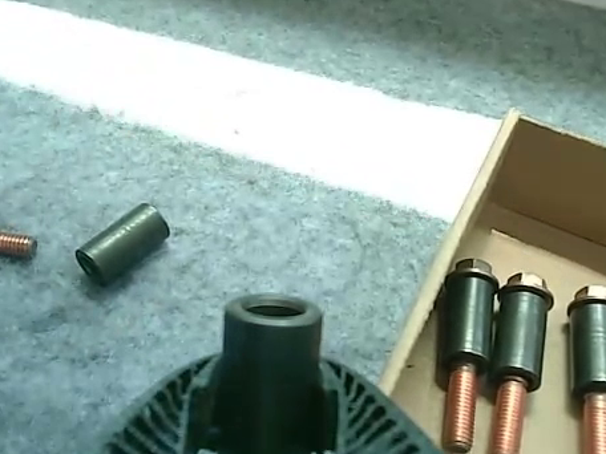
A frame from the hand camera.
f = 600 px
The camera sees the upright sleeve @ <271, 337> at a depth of 4.4 inches.
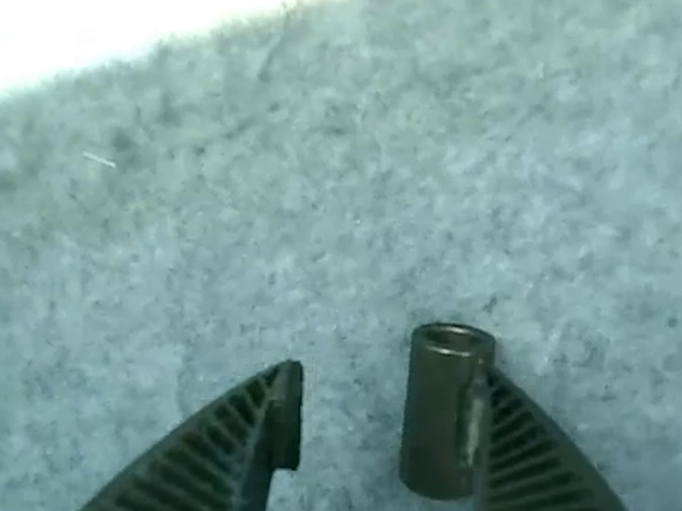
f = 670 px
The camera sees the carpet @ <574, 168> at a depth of 5.3 inches.
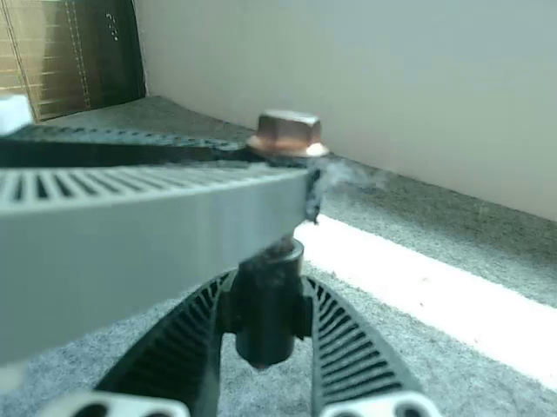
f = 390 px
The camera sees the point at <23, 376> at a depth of 8.9 inches.
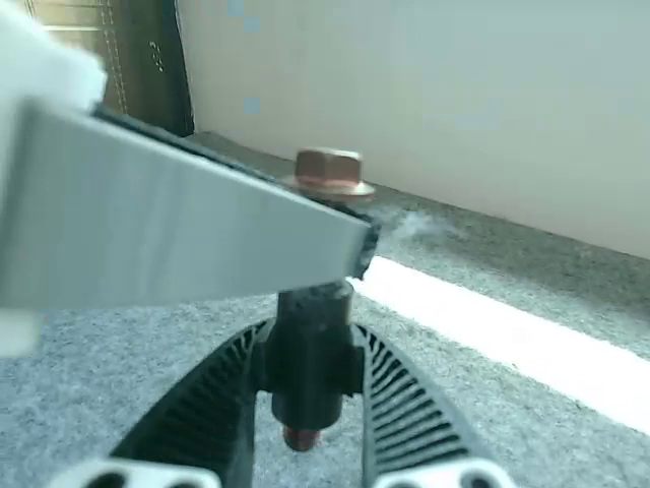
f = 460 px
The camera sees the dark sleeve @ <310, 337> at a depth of 4.4 inches.
